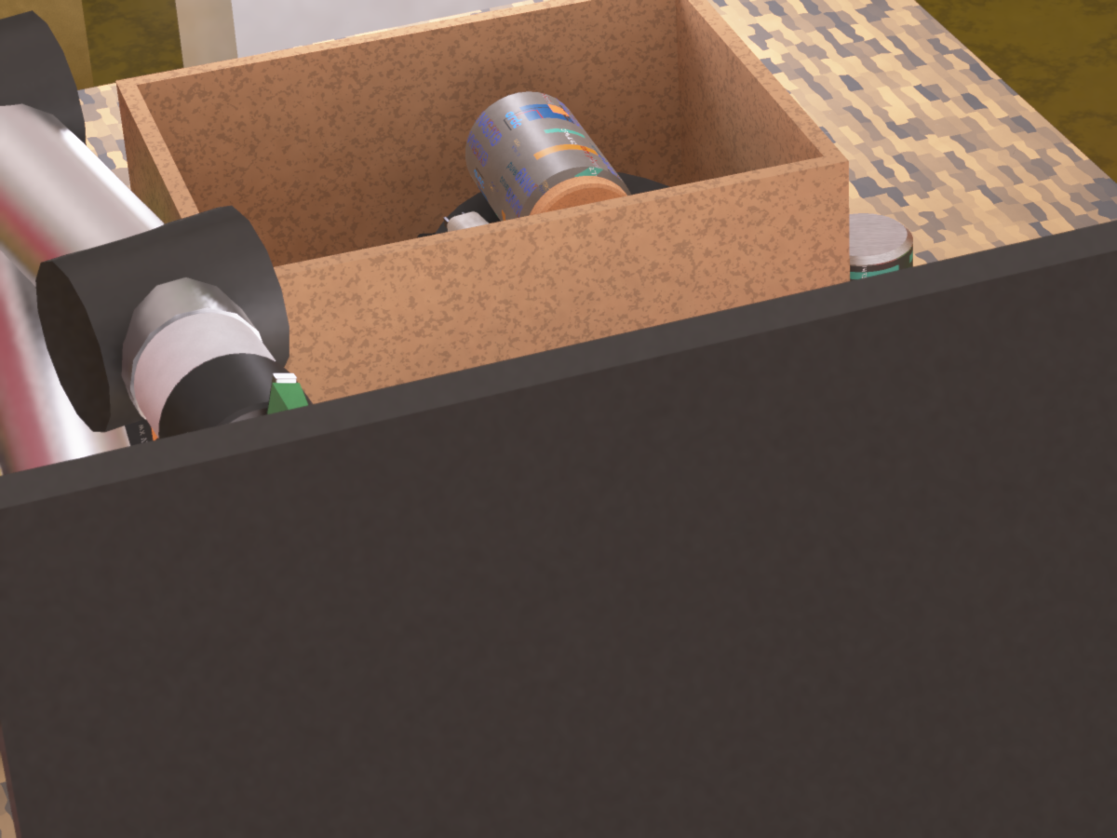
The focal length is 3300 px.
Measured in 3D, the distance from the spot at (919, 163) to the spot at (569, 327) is 0.6 m.
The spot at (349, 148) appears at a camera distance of 2.3 m.
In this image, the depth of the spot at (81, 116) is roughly 1.8 m.
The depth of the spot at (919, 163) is 2.5 m.
